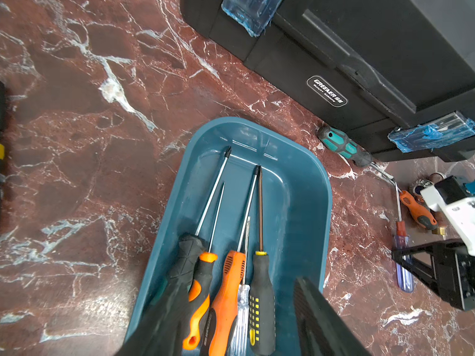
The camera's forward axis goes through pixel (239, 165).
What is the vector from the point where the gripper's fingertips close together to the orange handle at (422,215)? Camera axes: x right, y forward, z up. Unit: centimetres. (31.6, 27.1, -2.9)
